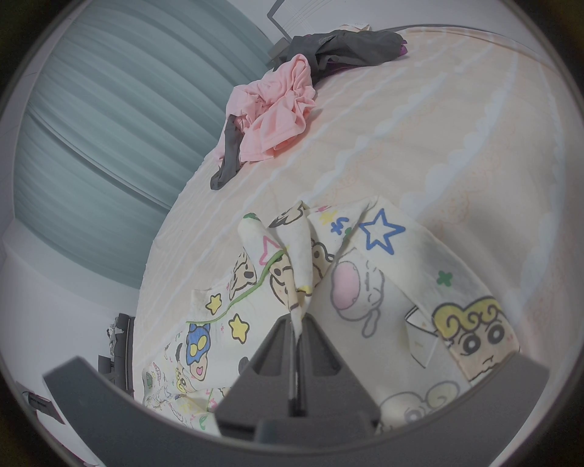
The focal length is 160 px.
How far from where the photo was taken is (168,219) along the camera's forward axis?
0.852 meters

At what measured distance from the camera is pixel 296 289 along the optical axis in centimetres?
8.2

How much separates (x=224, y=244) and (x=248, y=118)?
0.254m

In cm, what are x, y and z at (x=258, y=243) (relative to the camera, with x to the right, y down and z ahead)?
(-2.1, 0.6, 9.9)

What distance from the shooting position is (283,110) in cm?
19.0

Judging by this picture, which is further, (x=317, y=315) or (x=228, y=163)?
(x=228, y=163)

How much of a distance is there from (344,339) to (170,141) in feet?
5.268

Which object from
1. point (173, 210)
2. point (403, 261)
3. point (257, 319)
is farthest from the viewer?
point (173, 210)

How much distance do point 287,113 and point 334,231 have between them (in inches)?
7.60

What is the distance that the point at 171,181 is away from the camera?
119.1 centimetres

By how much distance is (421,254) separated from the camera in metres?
0.070

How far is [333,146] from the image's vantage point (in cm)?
15.3

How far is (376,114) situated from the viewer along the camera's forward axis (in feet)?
0.439

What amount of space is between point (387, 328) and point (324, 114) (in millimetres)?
263

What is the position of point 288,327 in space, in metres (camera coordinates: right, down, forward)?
(-0.001, 0.046, 0.071)

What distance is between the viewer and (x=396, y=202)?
91mm

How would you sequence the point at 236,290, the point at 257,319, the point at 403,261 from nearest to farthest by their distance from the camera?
1. the point at 403,261
2. the point at 257,319
3. the point at 236,290

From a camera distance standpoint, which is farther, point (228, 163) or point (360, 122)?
point (228, 163)

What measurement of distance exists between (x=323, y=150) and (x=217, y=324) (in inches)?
8.19

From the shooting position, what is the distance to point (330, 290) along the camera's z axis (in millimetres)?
96

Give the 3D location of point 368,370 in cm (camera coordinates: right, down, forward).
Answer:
(4.1, 7.2, 6.1)

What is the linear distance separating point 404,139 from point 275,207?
0.461ft

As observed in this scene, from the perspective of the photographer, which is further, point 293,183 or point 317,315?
point 293,183
